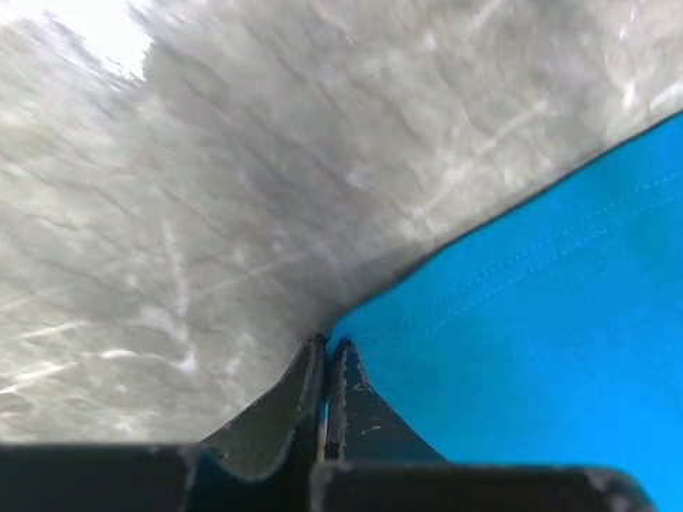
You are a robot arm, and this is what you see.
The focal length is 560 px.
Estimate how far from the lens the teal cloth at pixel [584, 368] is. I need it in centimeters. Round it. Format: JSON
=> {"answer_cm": 17}
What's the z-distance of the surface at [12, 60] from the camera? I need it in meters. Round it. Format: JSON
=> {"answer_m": 0.11}
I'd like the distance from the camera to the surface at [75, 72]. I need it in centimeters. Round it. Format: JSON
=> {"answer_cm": 11}
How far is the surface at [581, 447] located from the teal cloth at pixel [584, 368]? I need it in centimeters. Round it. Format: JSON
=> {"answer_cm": 4}
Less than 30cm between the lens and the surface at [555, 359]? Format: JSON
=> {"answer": true}
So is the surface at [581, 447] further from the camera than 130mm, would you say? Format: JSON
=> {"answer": true}
